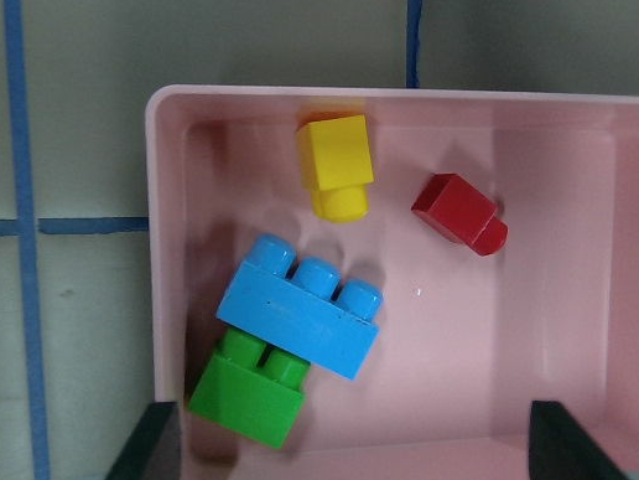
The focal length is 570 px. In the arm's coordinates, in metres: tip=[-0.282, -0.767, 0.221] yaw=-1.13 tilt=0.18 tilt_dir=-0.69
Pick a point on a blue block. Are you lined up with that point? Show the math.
Blue block: pixel (295, 313)
Where the gripper would land: (286, 290)
Error right in the picture ≈ 0.005 m
Error up in the picture ≈ -0.013 m
Picture right, in the arm's axes = (cos(yaw), sin(yaw)) = (cos(-1.13), sin(-1.13)) = (0.427, -0.904)
Picture up, in the arm's axes = (-sin(yaw), cos(yaw)) = (0.904, 0.427)
Move = error right · picture right + error up · picture up = 0.005 · (0.427, -0.904) + (-0.013) · (0.904, 0.427) = (-0.010, -0.010) m
Target = tip + move = (-0.282, -0.767) + (-0.010, -0.010) = (-0.292, -0.777) m
Distance to move = √((-0.010)² + (-0.010)²) = 0.014 m
Lined up (within 0.02 m)? 0.014 < 0.02, so yes
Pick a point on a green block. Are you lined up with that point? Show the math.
Green block: pixel (249, 392)
Where the gripper would land: (286, 290)
Error right in the picture ≈ -0.023 m
Error up in the picture ≈ -0.061 m
Picture right, in the arm's axes = (cos(yaw), sin(yaw)) = (cos(-1.13), sin(-1.13)) = (0.427, -0.904)
Picture up, in the arm's axes = (-sin(yaw), cos(yaw)) = (0.904, 0.427)
Move = error right · picture right + error up · picture up = -0.023 · (0.427, -0.904) + (-0.061) · (0.904, 0.427) = (-0.065, -0.005) m
Target = tip + move = (-0.282, -0.767) + (-0.065, -0.005) = (-0.347, -0.772) m
Distance to move = √((-0.065)² + (-0.005)²) = 0.065 m
Lined up (within 0.02 m)? 0.065 ≥ 0.02, so no
